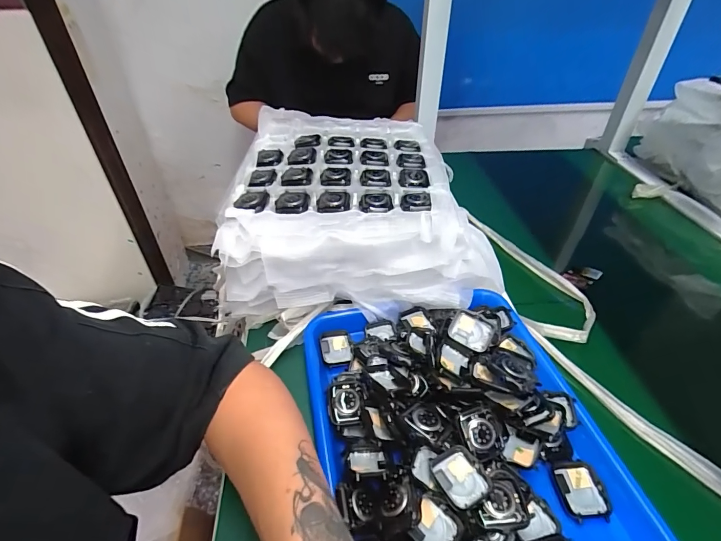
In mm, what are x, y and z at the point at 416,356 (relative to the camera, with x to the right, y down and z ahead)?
(57, 88, 397)

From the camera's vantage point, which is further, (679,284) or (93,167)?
(93,167)

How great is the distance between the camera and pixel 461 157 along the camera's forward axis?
0.910 metres

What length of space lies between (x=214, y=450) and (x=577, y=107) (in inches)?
59.71

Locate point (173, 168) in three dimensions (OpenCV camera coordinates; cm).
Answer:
(-70.0, -38.1, 145.9)

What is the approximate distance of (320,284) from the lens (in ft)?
1.490

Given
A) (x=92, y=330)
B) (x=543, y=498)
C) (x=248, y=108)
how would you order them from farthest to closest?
(x=248, y=108) → (x=543, y=498) → (x=92, y=330)

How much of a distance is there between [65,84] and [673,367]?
195.3 cm

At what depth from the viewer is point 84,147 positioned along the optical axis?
1101mm

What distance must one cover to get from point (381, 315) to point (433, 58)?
51.5 centimetres

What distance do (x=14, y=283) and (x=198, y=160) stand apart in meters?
1.329

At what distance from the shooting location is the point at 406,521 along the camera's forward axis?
0.955 feet

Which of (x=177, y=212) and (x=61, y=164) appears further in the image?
(x=177, y=212)

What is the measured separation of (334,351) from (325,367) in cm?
2.5

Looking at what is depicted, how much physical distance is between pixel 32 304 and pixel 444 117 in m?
1.382

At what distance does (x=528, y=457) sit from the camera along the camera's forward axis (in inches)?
13.59

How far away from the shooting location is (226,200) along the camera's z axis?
461mm

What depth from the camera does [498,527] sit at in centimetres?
29.3

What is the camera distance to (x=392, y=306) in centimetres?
47.3

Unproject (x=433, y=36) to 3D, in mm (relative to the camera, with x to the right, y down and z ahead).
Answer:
(124, -395, 656)

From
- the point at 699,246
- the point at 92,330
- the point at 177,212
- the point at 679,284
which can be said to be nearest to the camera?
the point at 92,330

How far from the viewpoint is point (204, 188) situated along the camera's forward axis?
4.993 ft
